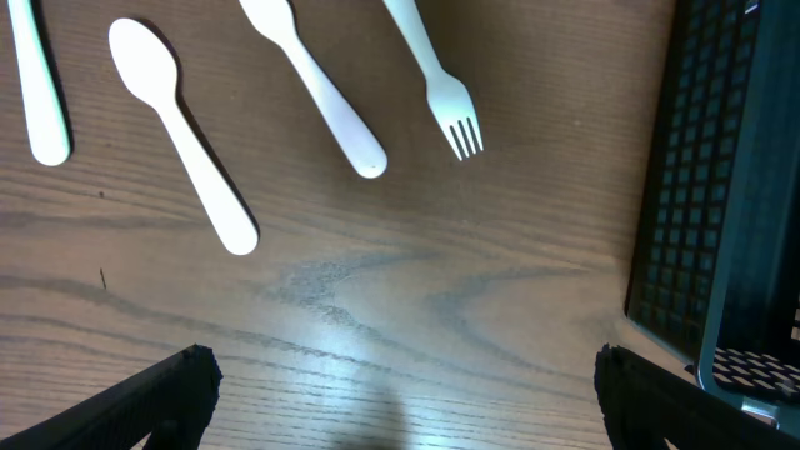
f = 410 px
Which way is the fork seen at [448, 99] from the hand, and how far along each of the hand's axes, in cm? 2.9 cm right, 3.1 cm up, 19.8 cm forward
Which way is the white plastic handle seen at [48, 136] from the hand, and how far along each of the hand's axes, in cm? 22.3 cm left, 1.1 cm up, 18.0 cm forward
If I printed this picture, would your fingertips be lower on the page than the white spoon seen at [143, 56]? yes
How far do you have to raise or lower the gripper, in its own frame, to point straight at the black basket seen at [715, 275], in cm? 3.6 cm down
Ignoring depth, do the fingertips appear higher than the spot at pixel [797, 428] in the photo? yes
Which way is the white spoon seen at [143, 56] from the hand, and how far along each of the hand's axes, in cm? 16.5 cm left, 5.6 cm up, 20.5 cm forward
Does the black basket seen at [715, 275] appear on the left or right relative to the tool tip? right
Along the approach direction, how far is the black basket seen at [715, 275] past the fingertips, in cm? 9.5 cm
